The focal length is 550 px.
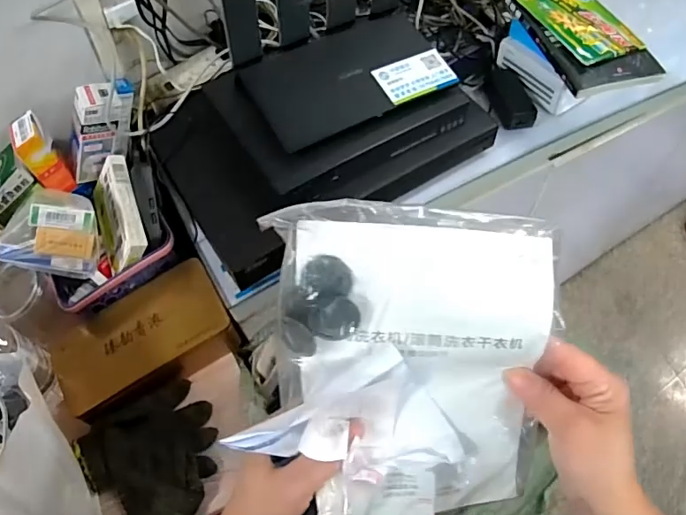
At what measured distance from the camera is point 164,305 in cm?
64.7

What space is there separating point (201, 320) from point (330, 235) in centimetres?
37.2

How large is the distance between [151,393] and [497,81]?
633 millimetres

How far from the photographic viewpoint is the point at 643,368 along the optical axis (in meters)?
1.374

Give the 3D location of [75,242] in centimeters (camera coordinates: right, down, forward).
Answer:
(-30.3, -2.5, 56.3)

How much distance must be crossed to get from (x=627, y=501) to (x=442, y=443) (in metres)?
0.129

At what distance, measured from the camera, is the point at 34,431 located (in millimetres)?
463

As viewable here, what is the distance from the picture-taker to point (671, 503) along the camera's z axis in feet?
3.758

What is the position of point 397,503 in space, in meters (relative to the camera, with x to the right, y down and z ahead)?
(0.034, 0.162, 0.332)

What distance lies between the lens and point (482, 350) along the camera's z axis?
0.310 meters

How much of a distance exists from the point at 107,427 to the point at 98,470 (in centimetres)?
5.7

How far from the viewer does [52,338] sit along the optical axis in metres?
0.665

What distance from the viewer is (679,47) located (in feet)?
4.060

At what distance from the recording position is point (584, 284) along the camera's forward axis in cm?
152.2

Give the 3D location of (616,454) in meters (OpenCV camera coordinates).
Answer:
(0.164, 0.117, 0.283)

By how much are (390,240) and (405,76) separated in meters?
0.366

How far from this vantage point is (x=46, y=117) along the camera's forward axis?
0.640 metres
